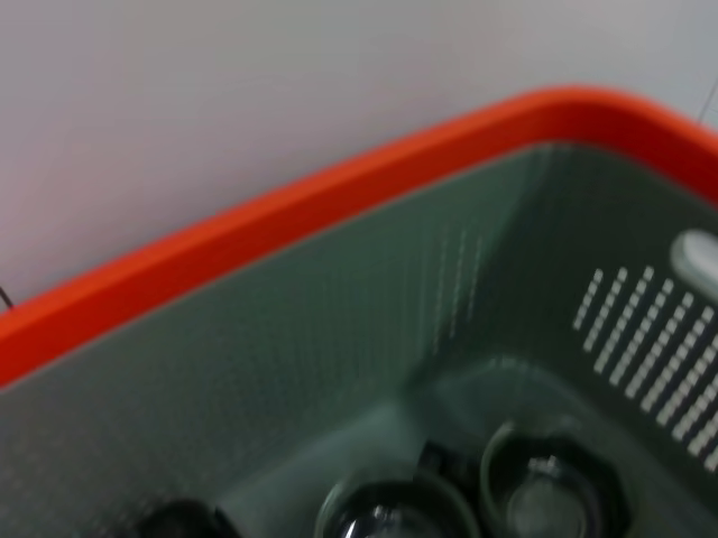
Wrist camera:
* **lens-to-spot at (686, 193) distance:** 273 millimetres
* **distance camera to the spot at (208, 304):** 256 millimetres
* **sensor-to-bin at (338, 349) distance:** 329 millimetres
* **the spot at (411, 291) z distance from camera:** 328 millimetres
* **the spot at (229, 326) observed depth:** 272 millimetres
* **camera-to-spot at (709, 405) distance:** 320 millimetres
